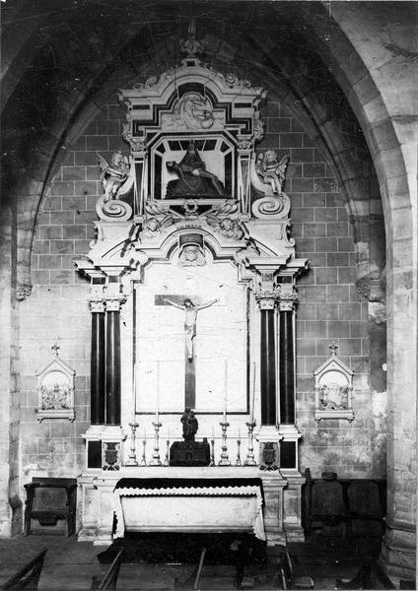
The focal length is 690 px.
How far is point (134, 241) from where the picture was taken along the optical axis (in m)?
10.4

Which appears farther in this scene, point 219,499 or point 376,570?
point 219,499

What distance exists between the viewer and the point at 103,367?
33.4 ft

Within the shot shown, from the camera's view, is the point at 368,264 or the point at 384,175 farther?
the point at 368,264

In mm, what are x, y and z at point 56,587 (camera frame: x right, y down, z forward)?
(-1753, 3364, 7910)

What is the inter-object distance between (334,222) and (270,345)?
2183 millimetres

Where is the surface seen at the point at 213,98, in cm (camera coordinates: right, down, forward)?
(7, -303, 1059)

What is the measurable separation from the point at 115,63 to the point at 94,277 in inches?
133

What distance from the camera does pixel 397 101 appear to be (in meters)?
7.39

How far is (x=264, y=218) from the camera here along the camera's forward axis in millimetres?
10344

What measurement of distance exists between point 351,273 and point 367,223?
803mm

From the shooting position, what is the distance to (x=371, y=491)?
9.92 m

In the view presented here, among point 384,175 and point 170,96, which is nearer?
point 384,175

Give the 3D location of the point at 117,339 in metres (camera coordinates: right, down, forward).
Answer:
(-1.36, 0.65, 10.25)

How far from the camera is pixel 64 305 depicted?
10680 millimetres

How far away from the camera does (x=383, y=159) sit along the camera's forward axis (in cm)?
762

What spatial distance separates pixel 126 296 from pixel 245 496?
11.3 feet

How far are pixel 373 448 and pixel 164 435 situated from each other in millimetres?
3106

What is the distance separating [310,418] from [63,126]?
5.90 metres

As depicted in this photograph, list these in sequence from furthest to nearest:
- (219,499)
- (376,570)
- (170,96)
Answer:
(170,96), (219,499), (376,570)

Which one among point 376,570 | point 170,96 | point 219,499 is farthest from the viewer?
point 170,96

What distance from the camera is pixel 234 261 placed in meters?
10.5

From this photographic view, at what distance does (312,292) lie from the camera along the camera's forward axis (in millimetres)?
10469
